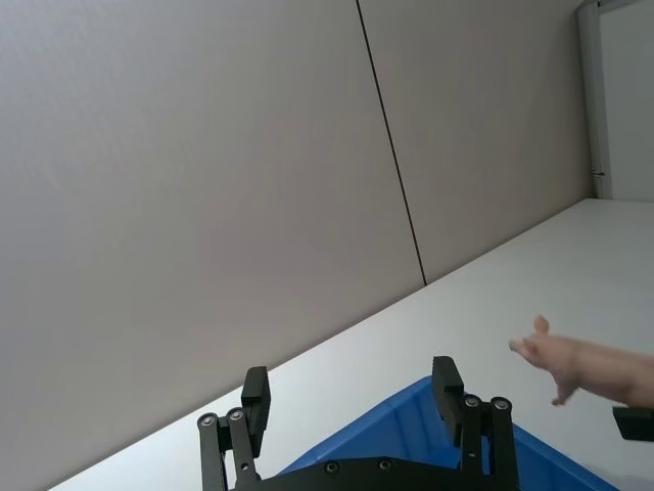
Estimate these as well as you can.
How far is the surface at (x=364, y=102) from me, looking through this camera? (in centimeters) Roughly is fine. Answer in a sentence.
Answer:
The surface at (x=364, y=102) has a depth from the camera of 57 cm.
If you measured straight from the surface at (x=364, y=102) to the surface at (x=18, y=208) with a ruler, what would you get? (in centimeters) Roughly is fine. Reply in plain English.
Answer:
Straight-line distance, the surface at (x=364, y=102) to the surface at (x=18, y=208): 43 cm.
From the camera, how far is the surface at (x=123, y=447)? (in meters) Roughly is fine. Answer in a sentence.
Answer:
From where the picture was taken, the surface at (x=123, y=447) is about 0.48 m away.
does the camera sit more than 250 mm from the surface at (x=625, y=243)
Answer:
Yes
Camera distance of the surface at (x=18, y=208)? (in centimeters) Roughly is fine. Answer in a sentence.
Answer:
The surface at (x=18, y=208) appears at a camera distance of 41 cm.
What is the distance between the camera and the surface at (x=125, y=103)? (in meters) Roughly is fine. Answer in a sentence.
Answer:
The camera sees the surface at (x=125, y=103) at a depth of 0.44 m.
